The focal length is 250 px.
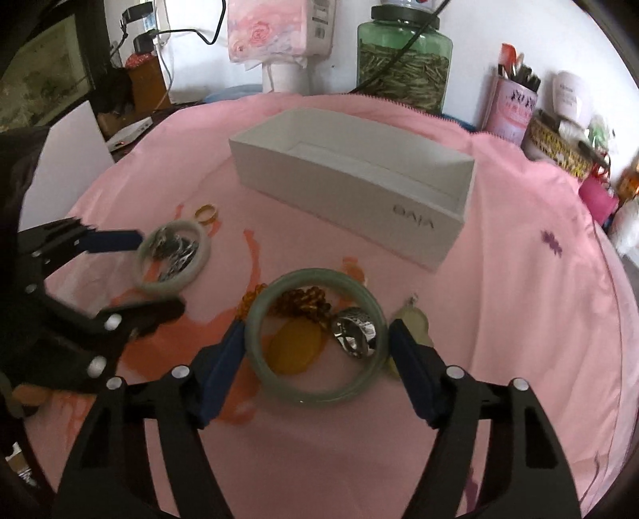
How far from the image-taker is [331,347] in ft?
0.41

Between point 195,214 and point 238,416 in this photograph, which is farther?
point 195,214

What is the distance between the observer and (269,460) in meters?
0.09

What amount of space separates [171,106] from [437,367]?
2.460ft

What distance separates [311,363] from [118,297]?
156 mm

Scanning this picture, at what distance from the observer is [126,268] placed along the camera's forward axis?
15.9 cm

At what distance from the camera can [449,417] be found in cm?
5.2

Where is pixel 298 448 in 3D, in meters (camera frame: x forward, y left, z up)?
(0.093, 0.009, -0.090)

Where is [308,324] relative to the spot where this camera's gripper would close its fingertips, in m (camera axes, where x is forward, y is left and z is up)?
(-0.005, 0.006, 0.004)

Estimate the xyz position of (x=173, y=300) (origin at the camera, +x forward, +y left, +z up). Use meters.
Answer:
(0.122, 0.083, -0.022)

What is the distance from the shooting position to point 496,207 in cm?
18.7

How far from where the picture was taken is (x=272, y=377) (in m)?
0.10

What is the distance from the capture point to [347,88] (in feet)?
1.08

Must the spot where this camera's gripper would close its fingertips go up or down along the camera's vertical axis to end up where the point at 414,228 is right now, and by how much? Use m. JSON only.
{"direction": "up", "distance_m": 0.056}

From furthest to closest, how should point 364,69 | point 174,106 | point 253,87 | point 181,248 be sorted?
point 174,106 → point 253,87 → point 364,69 → point 181,248

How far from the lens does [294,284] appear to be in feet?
0.40

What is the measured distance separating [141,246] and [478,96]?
456 mm

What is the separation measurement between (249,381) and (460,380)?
9.9cm

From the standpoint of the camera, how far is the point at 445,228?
0.12 meters

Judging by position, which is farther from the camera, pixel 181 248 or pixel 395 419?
pixel 181 248

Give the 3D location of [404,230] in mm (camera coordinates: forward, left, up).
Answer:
(141, -53, 19)

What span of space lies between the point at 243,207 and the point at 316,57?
271mm

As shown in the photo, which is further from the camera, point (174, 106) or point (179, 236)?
point (174, 106)

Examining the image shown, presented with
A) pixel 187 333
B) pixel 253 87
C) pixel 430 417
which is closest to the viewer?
pixel 430 417

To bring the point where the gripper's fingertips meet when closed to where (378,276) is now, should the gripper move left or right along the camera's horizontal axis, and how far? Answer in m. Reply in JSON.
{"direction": "right", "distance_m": 0.037}

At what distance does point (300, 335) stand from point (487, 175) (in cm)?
26.5

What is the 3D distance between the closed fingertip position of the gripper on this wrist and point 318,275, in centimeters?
3.1
